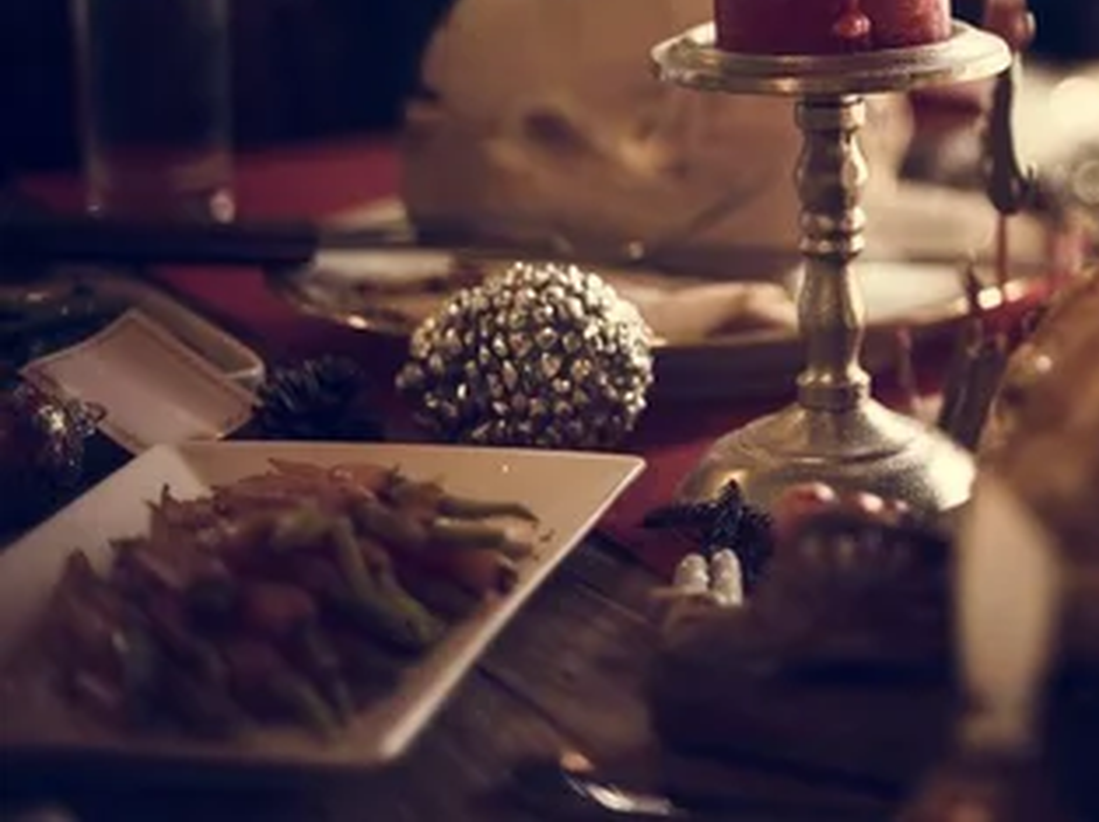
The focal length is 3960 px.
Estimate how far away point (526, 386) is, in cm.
141.7
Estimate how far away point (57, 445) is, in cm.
135.8
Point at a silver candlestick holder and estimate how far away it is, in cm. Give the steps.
Position in the image: (827, 274)
Endpoints: (827, 57), (841, 491)
Apparent size = sqrt((841 - 827)^2 + (491 - 57)^2) = 434 px
True size: about 14.9 cm
Distance from the camera = focal length * true size / apparent size = 3960 * 14.9 / 434 = 136.0 cm
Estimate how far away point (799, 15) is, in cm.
131.1
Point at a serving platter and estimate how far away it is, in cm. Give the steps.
Position in the image: (684, 306)
Endpoints: (285, 299), (1020, 292)
Apparent size = sqrt((1020 - 285)^2 + (299 - 292)^2) = 735 px
True size: about 29.1 cm
Distance from the camera = focal length * true size / apparent size = 3960 * 29.1 / 735 = 156.8 cm
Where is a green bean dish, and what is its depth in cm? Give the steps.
Position in the image: (278, 599)
Endpoints: (43, 659), (530, 529)
Apparent size = sqrt((530 - 43)^2 + (659 - 529)^2) = 504 px
True size: about 15.4 cm
Distance from the camera = focal length * true size / apparent size = 3960 * 15.4 / 504 = 121.0 cm
